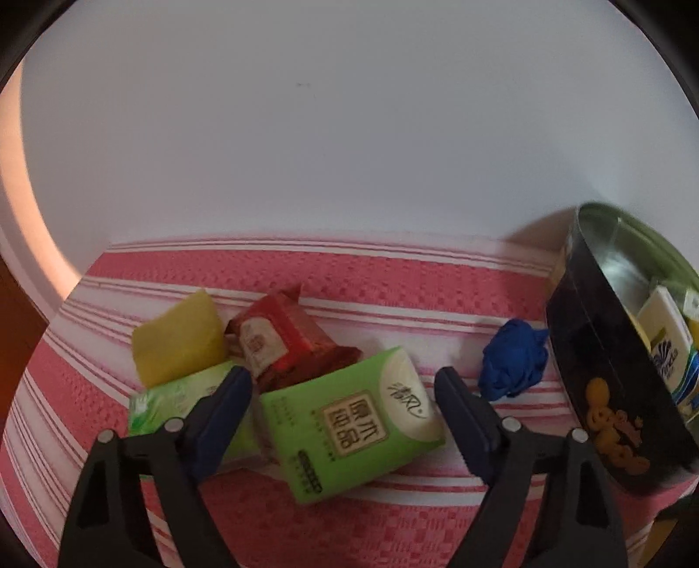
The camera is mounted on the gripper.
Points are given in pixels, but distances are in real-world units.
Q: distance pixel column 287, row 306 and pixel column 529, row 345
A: 133mm
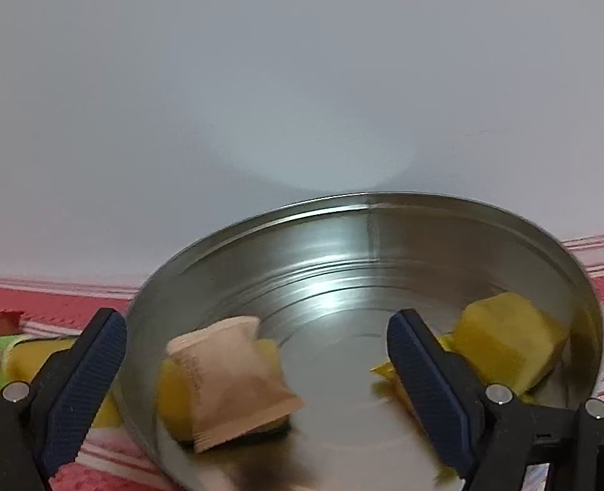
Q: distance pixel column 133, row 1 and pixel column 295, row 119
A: 166mm
